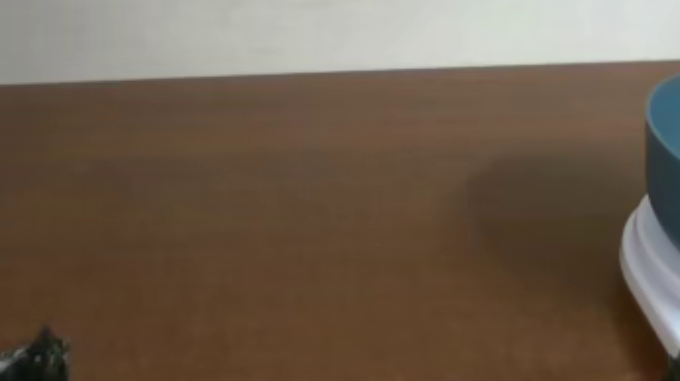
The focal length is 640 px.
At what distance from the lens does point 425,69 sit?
0.616 metres

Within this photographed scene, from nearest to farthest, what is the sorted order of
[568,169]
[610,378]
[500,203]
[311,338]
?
[610,378], [311,338], [500,203], [568,169]

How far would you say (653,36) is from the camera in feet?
1.989

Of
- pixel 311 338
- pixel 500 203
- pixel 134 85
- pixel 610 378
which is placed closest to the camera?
pixel 610 378

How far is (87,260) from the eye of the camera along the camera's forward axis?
1.295 ft

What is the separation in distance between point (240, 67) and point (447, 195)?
27.6 cm

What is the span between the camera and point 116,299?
0.364 meters

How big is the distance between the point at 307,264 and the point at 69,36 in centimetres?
36.6

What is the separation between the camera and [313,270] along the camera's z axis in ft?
1.242

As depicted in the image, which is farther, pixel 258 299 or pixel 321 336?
pixel 258 299

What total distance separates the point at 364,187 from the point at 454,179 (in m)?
0.065

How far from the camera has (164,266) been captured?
386 mm

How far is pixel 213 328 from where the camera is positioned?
1.125ft

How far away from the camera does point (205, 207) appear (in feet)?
1.430

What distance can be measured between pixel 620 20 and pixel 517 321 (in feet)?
1.288

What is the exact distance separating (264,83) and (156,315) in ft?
0.984

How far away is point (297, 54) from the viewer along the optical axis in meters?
0.610

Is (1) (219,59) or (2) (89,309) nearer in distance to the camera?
(2) (89,309)

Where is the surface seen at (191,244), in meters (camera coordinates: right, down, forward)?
(-0.091, 0.033, 0.403)

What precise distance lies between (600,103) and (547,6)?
111mm

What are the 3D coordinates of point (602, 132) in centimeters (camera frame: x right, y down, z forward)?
(21.2, -4.7, 50.2)

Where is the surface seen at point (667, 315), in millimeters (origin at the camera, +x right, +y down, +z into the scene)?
(159, 61, 304)
